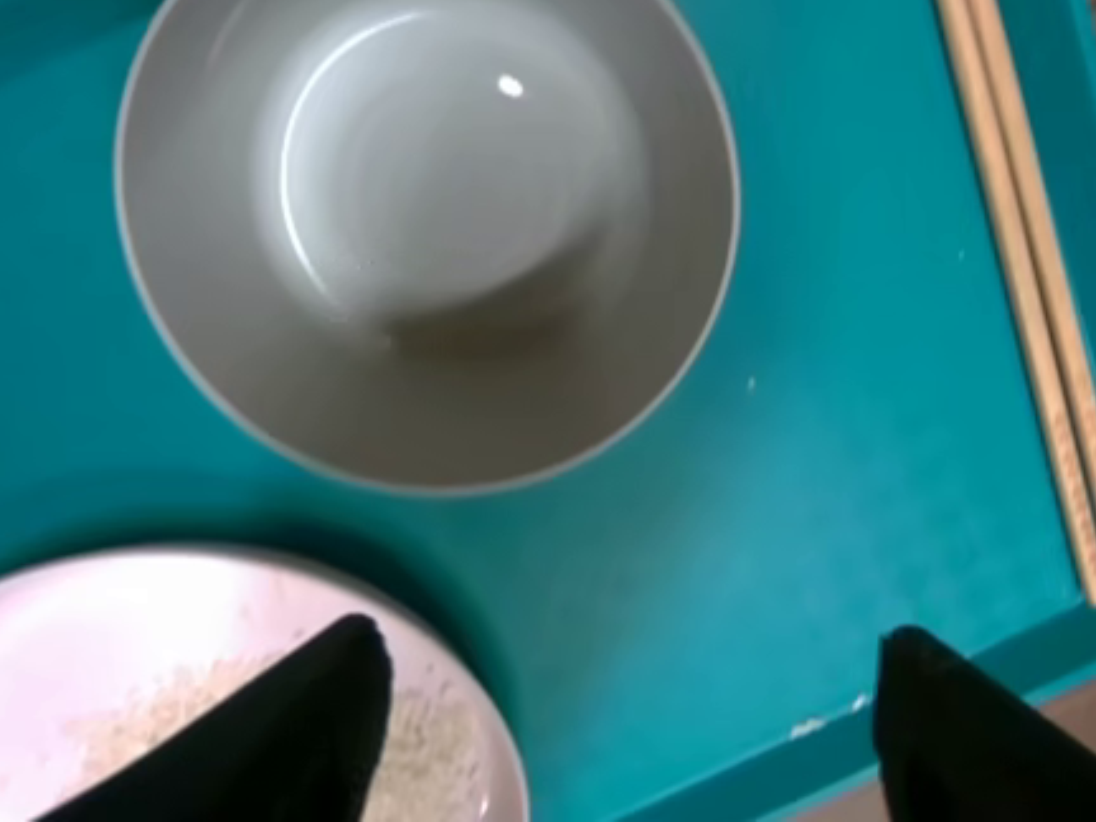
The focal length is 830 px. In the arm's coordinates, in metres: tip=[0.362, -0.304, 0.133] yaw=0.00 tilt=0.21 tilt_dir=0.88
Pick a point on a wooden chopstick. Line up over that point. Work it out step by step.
Wooden chopstick: pixel (1066, 463)
Where the gripper would land: (572, 369)
Offset right in the image ≈ 0.150 m
Offset up in the image ≈ -0.038 m
Image right, in the arm's axes = (cos(yaw), sin(yaw)) = (cos(0.00), sin(0.00)) = (1.000, 0.000)
Image up, in the arm's axes = (-sin(yaw), cos(yaw)) = (0.000, 1.000)
Move = offset right · image right + offset up · image up = 0.150 · (1.000, 0.000) + (-0.038) · (0.000, 1.000) = (0.150, -0.038) m
Target = tip + move = (0.362, -0.304) + (0.150, -0.038) = (0.512, -0.342) m
Length of the move = √(0.150² + (-0.038)²) = 0.155 m
Lined up to begin with (within 0.02 m)? 0.155 ≥ 0.02, so no
